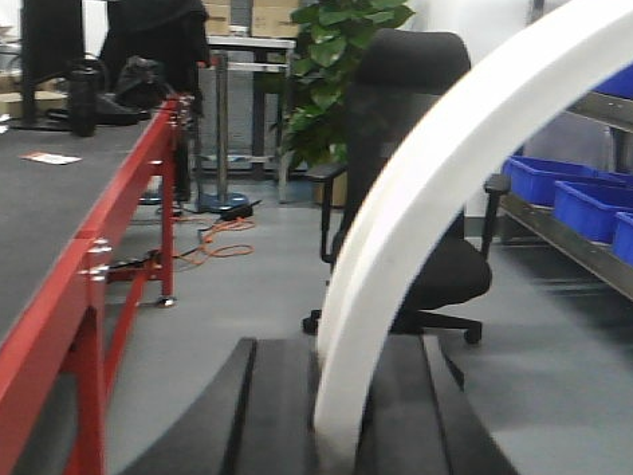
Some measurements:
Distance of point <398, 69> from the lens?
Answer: I'd say 2.18 m.
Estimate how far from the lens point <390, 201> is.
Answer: Point <390, 201> sits about 0.09 m away.
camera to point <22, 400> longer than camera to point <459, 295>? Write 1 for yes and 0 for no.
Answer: 0
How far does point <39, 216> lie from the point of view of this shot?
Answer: Close to 1.20 m.
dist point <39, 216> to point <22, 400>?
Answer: Somewhere around 0.54 m.
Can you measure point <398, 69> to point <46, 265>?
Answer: About 1.48 m.
